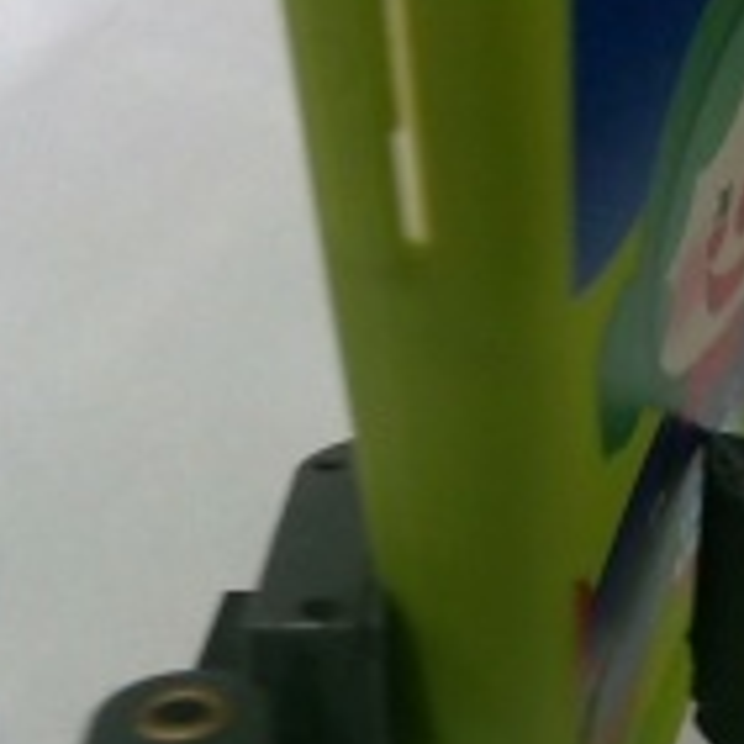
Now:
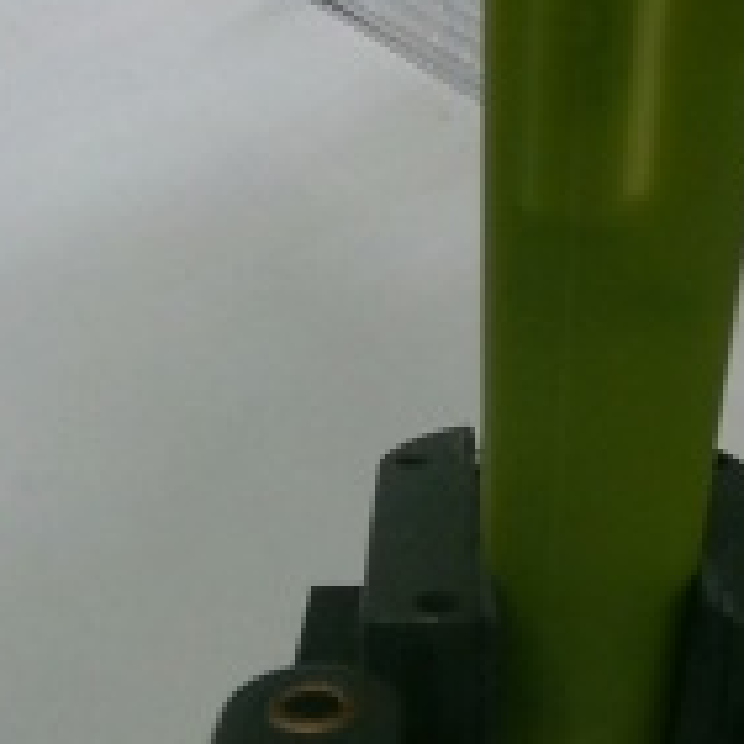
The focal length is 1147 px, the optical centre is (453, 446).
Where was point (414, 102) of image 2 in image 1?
out of view
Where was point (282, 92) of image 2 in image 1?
out of view
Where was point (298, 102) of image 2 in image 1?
out of view
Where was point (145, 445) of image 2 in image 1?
out of view
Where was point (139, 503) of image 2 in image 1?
out of view
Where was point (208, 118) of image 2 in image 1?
out of view
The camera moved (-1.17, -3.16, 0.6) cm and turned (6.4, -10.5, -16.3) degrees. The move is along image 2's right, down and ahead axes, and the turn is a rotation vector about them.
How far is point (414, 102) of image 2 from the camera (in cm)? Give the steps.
Same point in image 1: out of view, so can't triangulate
Estimated depth: about 29.1 cm
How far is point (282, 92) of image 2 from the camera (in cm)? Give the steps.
Same point in image 1: out of view, so can't triangulate
Estimated depth: about 28.4 cm
